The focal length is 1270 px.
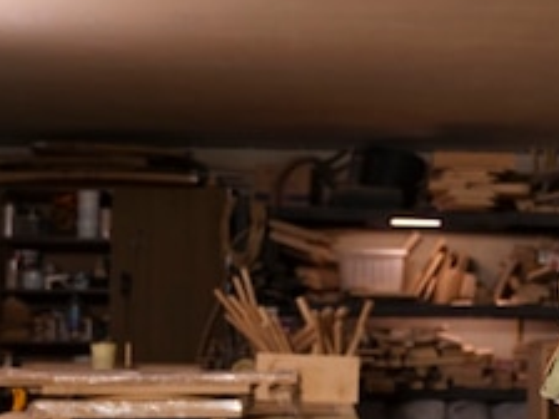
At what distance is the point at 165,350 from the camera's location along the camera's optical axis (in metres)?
9.46

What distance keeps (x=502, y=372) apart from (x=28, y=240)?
3.62 meters

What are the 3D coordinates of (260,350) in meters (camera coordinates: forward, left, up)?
(6.65, 0.09, -0.73)

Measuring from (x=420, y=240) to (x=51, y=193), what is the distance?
9.33 feet

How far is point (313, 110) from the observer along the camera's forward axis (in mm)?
8382

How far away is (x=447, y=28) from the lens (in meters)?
5.81

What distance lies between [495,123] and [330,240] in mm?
1710

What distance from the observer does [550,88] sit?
7.27m

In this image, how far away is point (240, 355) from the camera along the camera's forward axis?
9079 millimetres

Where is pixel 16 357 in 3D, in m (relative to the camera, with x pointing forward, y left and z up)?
(9.91, 1.94, -1.11)

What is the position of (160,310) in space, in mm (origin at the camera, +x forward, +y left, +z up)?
(9483, 848, -738)

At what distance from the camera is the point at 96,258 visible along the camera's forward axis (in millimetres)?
10095

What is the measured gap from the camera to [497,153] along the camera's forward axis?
32.1 feet

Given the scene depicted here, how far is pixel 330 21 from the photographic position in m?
5.76

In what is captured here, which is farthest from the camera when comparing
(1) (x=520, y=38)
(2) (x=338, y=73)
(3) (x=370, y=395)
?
(3) (x=370, y=395)

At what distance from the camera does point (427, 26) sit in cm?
578

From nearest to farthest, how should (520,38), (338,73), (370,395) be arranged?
(520,38)
(338,73)
(370,395)

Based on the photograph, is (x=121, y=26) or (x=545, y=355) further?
(x=545, y=355)

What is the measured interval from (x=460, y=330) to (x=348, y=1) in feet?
16.6

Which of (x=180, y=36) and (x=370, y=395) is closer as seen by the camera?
(x=180, y=36)

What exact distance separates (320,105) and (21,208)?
2.82 m

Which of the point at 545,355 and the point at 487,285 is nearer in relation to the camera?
the point at 545,355

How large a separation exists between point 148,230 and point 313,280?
1.25 meters
